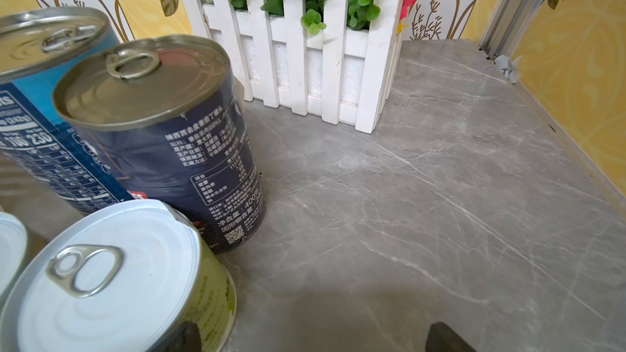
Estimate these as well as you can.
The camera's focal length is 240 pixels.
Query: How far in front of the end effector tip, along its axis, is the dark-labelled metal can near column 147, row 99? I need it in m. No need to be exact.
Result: 0.05 m.
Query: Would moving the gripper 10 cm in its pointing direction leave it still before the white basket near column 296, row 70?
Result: Yes.
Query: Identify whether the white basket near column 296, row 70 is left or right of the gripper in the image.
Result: Left.
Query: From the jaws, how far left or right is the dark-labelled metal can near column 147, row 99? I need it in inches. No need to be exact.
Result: Left: 3 in.
